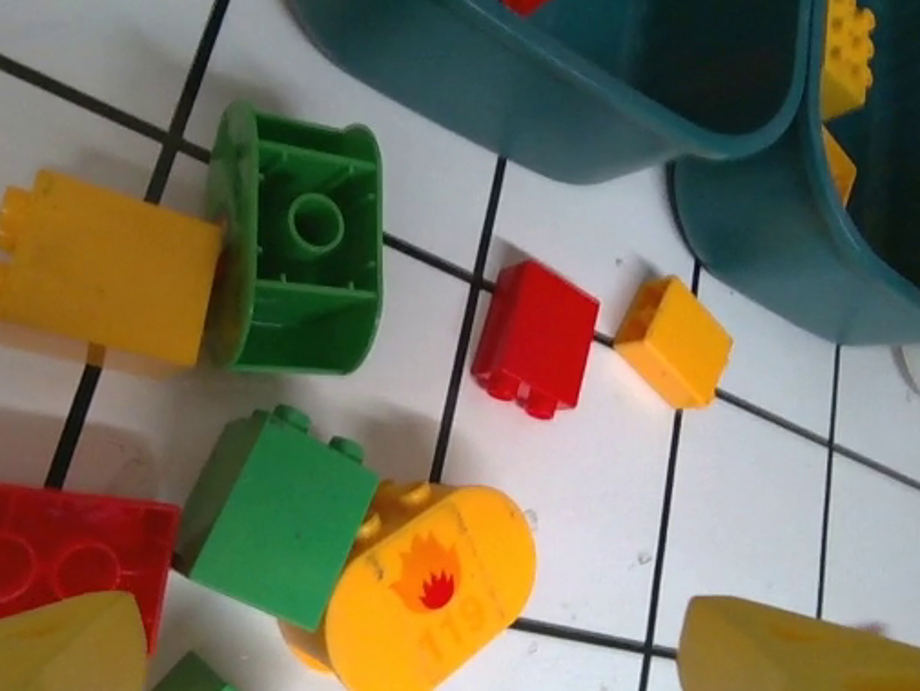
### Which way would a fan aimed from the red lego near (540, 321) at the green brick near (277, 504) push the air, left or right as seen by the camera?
left

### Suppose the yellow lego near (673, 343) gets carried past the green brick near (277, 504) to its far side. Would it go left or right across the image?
left

